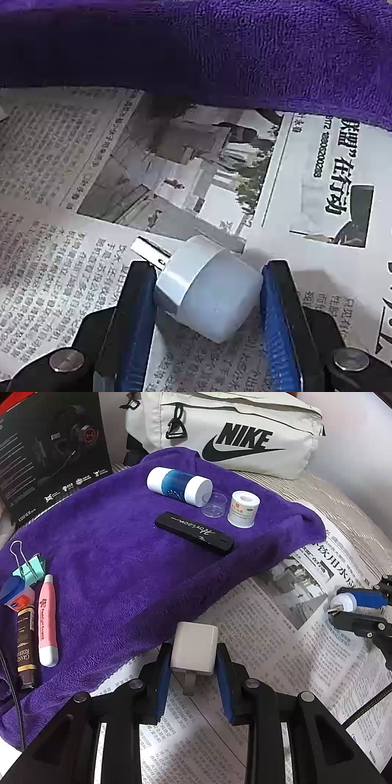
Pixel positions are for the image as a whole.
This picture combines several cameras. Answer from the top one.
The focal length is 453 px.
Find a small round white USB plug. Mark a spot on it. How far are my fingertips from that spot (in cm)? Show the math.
Where the fingertips would meet: at (213, 285), depth: about 12.9 cm
Small round white USB plug: at (212, 300), depth: about 10.5 cm
Ahead = object depth - fingertip depth = 10.5 - 12.9 = -2.4 cm
Right of the fingertips: about -0.1 cm
Down from the fingertips: about -0.3 cm
Total distance = sqrt(ahead^2 + right^2 + down^2) = sqrt((-2.4)^2 + (-0.1)^2 + (-0.3)^2) = 2.4 cm
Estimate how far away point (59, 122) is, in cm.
18.4
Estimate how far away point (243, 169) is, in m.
0.154
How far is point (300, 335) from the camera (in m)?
0.085
